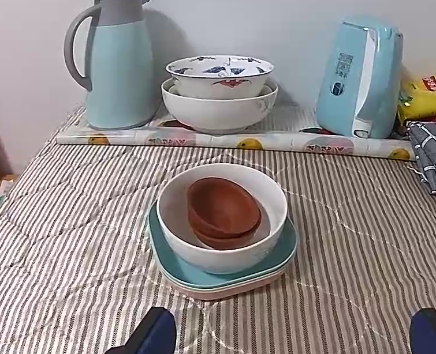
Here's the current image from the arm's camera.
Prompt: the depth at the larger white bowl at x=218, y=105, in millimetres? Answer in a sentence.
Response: Measured from the camera, the larger white bowl at x=218, y=105 is 514 mm away.

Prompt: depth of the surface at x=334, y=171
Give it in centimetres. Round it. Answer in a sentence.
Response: Measured from the camera, the surface at x=334, y=171 is 51 cm away.

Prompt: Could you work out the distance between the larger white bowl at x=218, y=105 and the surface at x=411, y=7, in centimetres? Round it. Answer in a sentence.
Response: Taking depth into account, the larger white bowl at x=218, y=105 and the surface at x=411, y=7 are 44 cm apart.

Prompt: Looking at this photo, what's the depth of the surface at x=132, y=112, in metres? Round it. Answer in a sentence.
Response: From the viewpoint of this photo, the surface at x=132, y=112 is 0.60 m away.

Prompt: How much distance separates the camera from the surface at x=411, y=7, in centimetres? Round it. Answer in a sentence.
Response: The surface at x=411, y=7 appears at a camera distance of 57 cm.

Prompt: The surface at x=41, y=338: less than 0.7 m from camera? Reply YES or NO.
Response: YES

